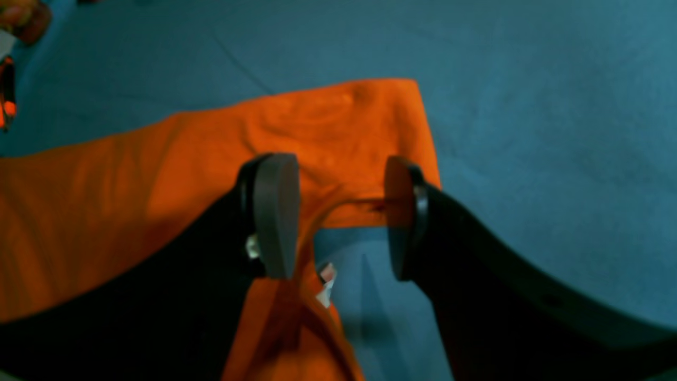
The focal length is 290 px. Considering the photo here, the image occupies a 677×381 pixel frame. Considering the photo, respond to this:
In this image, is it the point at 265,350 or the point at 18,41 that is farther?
the point at 18,41

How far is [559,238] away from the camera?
0.482 feet

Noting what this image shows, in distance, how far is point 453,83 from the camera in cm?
18.2

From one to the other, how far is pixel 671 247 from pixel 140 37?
43.5 centimetres

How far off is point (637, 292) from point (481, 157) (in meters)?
0.094

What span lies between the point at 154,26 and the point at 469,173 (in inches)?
13.07

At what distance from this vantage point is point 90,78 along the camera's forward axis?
303 mm

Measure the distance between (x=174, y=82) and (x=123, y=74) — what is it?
7.2 centimetres

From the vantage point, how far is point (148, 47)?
28.7 centimetres

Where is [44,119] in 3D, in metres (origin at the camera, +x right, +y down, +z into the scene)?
(-0.323, -0.078, 0.313)

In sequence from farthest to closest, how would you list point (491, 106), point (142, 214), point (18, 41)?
point (18, 41), point (142, 214), point (491, 106)

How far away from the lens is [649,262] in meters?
0.133

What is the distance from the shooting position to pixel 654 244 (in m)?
0.134

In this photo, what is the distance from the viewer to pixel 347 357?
15.8 cm

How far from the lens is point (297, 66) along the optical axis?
225 millimetres

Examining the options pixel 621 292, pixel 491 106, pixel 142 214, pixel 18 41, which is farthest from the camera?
pixel 18 41

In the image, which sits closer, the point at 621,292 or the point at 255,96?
the point at 621,292

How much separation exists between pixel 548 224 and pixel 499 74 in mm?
92

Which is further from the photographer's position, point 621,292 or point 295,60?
point 295,60

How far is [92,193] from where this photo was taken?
252mm

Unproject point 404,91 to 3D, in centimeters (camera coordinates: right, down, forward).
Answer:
(4.1, -6.2, 18.0)

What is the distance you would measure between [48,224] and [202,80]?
19.5cm

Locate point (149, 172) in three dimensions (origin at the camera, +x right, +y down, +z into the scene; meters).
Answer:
(-0.145, -0.014, 0.222)
